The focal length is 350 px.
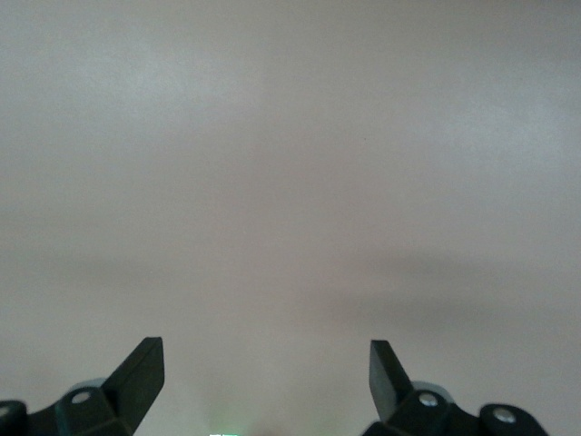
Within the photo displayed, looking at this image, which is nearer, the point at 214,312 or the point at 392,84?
the point at 392,84

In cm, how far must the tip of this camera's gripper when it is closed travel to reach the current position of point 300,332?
45.8

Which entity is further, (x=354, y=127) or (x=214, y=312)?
(x=214, y=312)

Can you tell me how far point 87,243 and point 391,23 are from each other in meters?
0.588

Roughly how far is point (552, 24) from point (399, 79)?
0.744 ft

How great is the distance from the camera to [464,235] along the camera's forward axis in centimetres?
56.2

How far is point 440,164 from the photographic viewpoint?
543 mm

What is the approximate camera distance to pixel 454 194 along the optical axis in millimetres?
551

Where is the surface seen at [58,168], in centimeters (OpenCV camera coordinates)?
(-37.5, -8.1, 55.7)

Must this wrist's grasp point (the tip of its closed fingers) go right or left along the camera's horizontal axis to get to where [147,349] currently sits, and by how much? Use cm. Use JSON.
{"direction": "left", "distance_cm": 4.6}

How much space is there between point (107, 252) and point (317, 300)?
358 mm

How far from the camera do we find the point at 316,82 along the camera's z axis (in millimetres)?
525

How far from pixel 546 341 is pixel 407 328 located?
0.239 metres

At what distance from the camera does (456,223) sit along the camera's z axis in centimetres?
55.9

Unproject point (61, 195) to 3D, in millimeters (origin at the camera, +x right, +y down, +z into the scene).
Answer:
(-375, -38, 565)

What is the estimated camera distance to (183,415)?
637 mm

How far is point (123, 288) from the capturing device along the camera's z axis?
592mm

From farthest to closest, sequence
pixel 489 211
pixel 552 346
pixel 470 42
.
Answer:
pixel 552 346 → pixel 489 211 → pixel 470 42

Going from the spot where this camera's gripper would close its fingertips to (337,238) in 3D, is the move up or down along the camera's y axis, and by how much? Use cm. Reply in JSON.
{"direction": "up", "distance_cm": 2.9}

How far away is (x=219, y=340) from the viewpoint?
0.607 m

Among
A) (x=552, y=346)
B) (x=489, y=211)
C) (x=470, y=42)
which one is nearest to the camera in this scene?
(x=470, y=42)

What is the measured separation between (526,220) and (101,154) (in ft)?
2.243

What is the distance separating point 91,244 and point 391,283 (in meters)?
0.502

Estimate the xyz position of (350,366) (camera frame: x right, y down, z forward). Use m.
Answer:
(0.101, 0.256, 0.610)

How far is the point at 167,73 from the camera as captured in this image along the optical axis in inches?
20.74

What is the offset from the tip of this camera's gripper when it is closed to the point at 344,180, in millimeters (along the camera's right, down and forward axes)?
(92, -121, 388)
